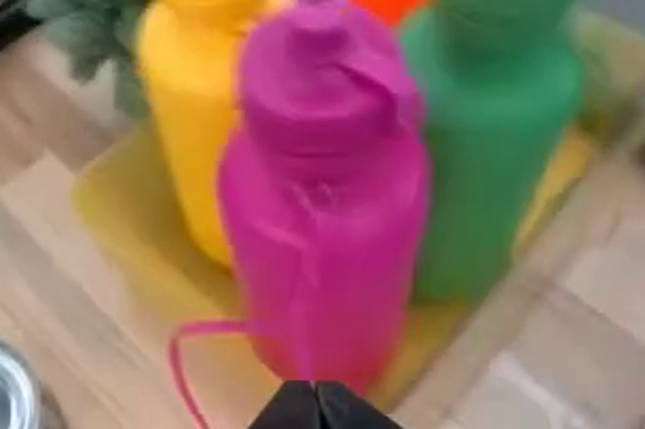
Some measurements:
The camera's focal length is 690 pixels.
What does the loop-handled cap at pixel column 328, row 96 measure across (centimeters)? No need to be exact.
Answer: 5 cm
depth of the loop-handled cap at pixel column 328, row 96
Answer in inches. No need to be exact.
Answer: 7 in
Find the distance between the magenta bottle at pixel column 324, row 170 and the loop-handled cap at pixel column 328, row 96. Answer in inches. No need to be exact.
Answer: 1 in
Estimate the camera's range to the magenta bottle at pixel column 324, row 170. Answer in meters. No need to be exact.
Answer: 0.20 m
